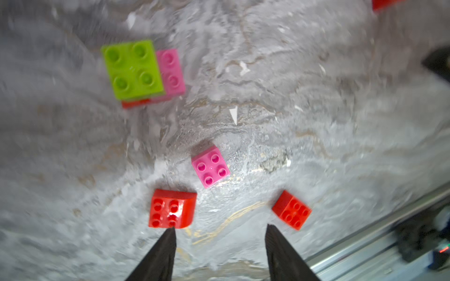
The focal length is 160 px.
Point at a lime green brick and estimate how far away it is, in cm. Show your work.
Pixel: (132, 69)
Edge pixels: (109, 76), (157, 64)
Apparent span = √((157 - 109)² + (76 - 64)²) = 49 px
Physical span ≈ 3.1 cm
Depth = focal length · physical span / apparent span = 160 · 3.1 / 49 = 10.1 cm
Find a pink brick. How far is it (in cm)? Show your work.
Pixel: (210, 166)
Edge pixels: (202, 152), (218, 180)
Apparent span = √((218 - 202)² + (180 - 152)²) = 32 px
Physical span ≈ 3.3 cm
Depth = focal length · physical span / apparent span = 160 · 3.3 / 32 = 16.5 cm
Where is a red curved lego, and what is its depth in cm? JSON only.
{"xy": [171, 209], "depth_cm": 15.9}
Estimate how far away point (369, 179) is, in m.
0.231
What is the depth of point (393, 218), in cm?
24.9
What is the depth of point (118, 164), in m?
0.164
